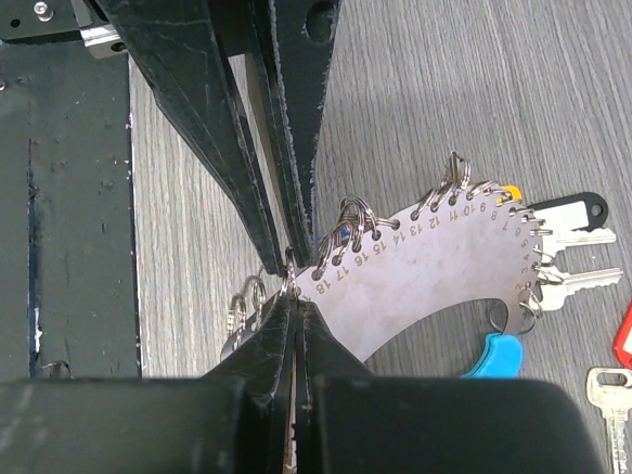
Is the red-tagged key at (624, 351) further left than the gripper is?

No.

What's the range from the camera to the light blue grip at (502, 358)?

20.6 centimetres.

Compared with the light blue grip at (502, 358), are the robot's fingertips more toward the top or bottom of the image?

Top.

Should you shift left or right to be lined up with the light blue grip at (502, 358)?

Right.

